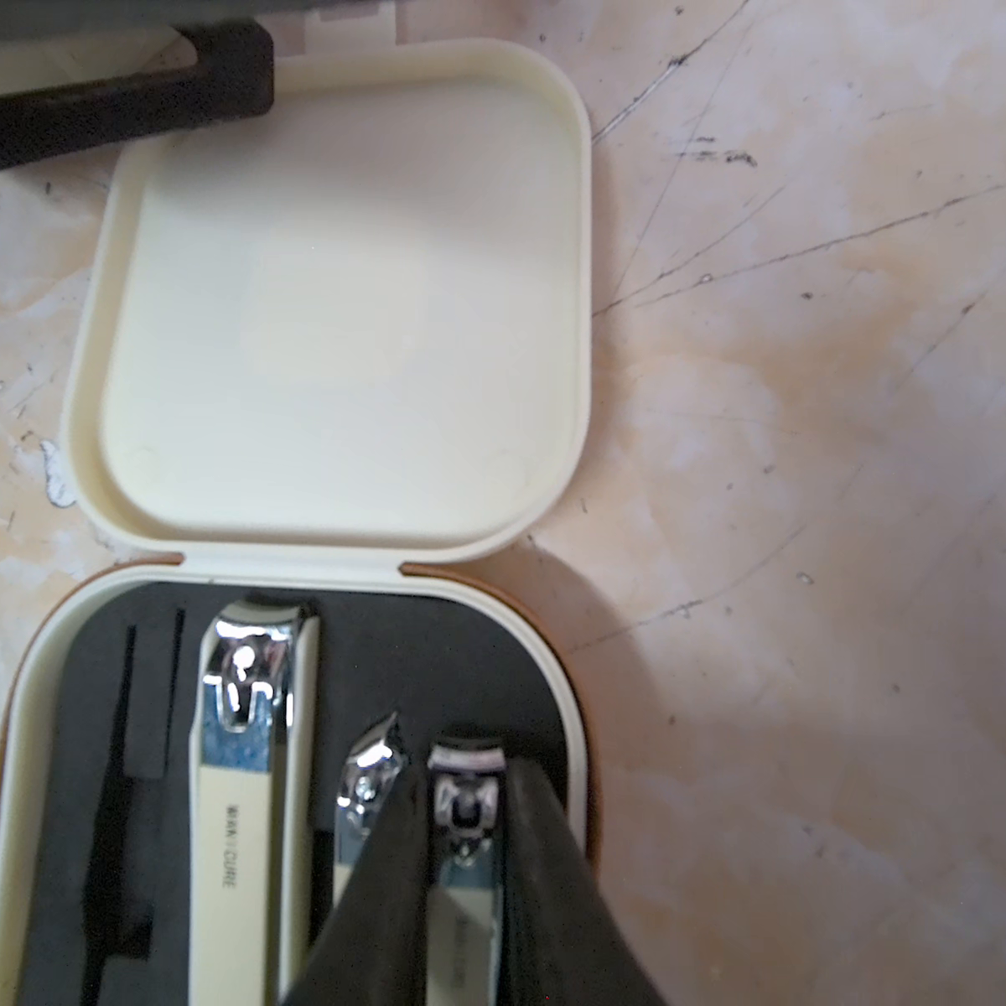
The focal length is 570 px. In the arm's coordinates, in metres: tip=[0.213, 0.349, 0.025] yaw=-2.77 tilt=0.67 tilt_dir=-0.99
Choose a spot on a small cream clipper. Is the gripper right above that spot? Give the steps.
Small cream clipper: pixel (464, 837)
Spot straight below the gripper: (457, 819)
Offset right in the image ≈ 0.002 m
Offset up in the image ≈ 0.000 m
Image right, in the arm's axes = (cos(yaw), sin(yaw)) = (cos(-2.77), sin(-2.77)) = (-0.932, -0.363)
Image up, in the arm's axes = (-sin(yaw), cos(yaw)) = (0.363, -0.932)
Move = offset right * image right + offset up * image up = 0.002 * (-0.932, -0.363) + 0.000 * (0.363, -0.932) = (-0.002, -0.001) m
Goal = tip + move = (0.213, 0.349) + (-0.002, -0.001) = (0.211, 0.348) m
Length of the move = sqrt((-0.002)^2 + (-0.001)^2) = 0.002 m
Lined up (within 0.02 m)? 0.002 < 0.02, so yes
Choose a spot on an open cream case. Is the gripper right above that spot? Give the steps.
Open cream case: pixel (338, 306)
Spot straight below the gripper: (457, 819)
Offset right in the image ≈ -0.029 m
Offset up in the image ≈ 0.094 m
Image right, in the arm's axes = (cos(yaw), sin(yaw)) = (cos(-2.77), sin(-2.77)) = (-0.932, -0.363)
Image up, in the arm's axes = (-sin(yaw), cos(yaw)) = (0.363, -0.932)
Move = offset right * image right + offset up * image up = -0.029 * (-0.932, -0.363) + 0.094 * (0.363, -0.932) = (0.061, -0.077) m
Goal = tip + move = (0.213, 0.349) + (0.061, -0.077) = (0.274, 0.272) m
Length of the move = sqrt(0.061^2 + (-0.077)^2) = 0.098 m
Lined up (within 0.02 m)? 0.098 >= 0.02, so no
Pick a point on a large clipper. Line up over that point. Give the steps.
Large clipper: pixel (251, 783)
Spot straight below the gripper: (457, 819)
Offset right in the image ≈ -0.039 m
Offset up in the image ≈ 0.002 m
Image right, in the arm's axes = (cos(yaw), sin(yaw)) = (cos(-2.77), sin(-2.77)) = (-0.932, -0.363)
Image up, in the arm's axes = (-sin(yaw), cos(yaw)) = (0.363, -0.932)
Move = offset right * image right + offset up * image up = -0.039 * (-0.932, -0.363) + 0.002 * (0.363, -0.932) = (0.037, 0.012) m
Goal = tip + move = (0.213, 0.349) + (0.037, 0.012) = (0.250, 0.361) m
Length of the move = sqrt(0.037^2 + 0.012^2) = 0.039 m
Already lined up (within 0.02 m)? 0.039 >= 0.02, so no
